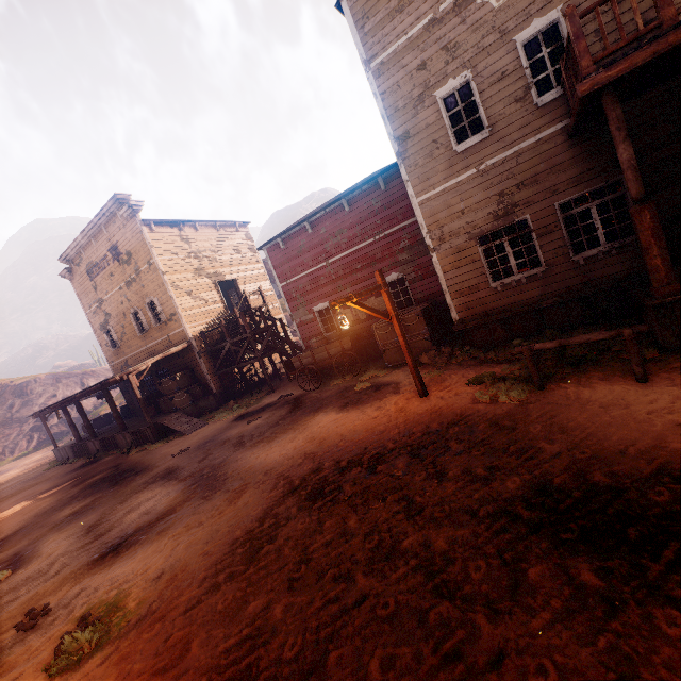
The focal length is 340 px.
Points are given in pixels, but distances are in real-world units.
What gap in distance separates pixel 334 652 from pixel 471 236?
9.66m

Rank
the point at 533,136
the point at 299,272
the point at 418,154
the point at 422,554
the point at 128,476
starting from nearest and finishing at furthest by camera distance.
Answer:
the point at 422,554 → the point at 533,136 → the point at 418,154 → the point at 128,476 → the point at 299,272

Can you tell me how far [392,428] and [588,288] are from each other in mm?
6246

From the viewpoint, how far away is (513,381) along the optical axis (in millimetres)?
7117

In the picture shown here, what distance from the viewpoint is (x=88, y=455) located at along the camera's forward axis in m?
20.8

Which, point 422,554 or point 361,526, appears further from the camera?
point 361,526

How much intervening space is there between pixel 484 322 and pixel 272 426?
24.9 ft

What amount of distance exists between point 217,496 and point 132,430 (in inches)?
473

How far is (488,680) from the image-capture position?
2480 millimetres

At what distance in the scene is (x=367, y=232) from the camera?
1434cm

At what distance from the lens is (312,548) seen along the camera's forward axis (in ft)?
15.2

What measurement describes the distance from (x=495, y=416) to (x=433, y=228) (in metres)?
6.21

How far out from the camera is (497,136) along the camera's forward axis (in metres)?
8.84

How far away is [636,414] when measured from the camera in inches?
188

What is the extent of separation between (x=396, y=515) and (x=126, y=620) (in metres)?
3.95

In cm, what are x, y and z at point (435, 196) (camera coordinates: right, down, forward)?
(278, -421, 995)

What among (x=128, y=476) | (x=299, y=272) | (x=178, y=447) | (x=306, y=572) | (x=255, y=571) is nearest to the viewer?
(x=306, y=572)

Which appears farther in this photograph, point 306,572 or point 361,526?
point 361,526

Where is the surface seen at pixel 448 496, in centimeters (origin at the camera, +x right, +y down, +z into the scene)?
(147, 212, 462)

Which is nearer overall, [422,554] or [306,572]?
[422,554]

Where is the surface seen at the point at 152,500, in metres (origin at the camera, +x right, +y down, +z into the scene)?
(-4.89, 4.17, 8.87)

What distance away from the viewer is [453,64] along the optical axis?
8.88m

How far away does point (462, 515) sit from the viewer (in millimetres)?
4180
